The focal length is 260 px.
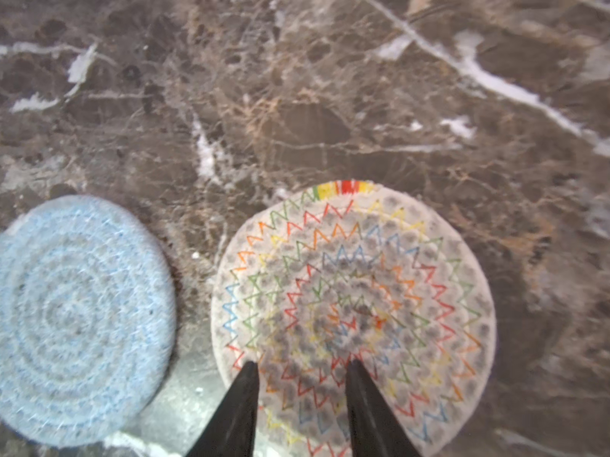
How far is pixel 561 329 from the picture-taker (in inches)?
3.75

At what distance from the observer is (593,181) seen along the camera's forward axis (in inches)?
3.82

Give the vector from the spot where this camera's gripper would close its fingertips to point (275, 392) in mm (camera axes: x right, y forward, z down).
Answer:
(-9, 7, 10)

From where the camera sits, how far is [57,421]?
11.3 cm

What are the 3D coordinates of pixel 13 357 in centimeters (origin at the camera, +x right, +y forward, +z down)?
(-13.8, 11.8, 5.7)

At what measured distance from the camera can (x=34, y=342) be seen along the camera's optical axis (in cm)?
11.7

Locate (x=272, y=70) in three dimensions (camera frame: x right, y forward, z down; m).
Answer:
(-0.015, 0.116, -0.067)

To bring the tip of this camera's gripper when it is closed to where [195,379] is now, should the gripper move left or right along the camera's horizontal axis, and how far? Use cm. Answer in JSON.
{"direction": "left", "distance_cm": 4.4}

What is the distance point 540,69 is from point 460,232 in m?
0.07

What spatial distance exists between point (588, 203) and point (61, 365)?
22.6cm

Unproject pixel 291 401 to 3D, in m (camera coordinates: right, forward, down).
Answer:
(-0.005, 0.100, 0.063)

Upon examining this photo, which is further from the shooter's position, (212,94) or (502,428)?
(212,94)

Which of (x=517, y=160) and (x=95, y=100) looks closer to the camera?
(x=517, y=160)

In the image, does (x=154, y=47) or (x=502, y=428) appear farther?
(x=154, y=47)

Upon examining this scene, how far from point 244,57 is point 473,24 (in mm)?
98

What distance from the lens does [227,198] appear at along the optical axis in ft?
0.38

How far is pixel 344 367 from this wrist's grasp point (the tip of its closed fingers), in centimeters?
1.9

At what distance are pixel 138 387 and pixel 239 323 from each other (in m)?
0.05

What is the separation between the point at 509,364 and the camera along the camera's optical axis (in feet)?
0.32

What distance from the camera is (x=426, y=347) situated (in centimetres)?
9.7

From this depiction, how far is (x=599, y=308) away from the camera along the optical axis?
9.4 cm

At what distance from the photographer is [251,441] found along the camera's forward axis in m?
0.08

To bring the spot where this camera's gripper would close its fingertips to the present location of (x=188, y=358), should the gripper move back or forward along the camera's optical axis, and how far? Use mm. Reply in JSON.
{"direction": "forward", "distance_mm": 18}

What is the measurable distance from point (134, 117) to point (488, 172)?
0.524ft
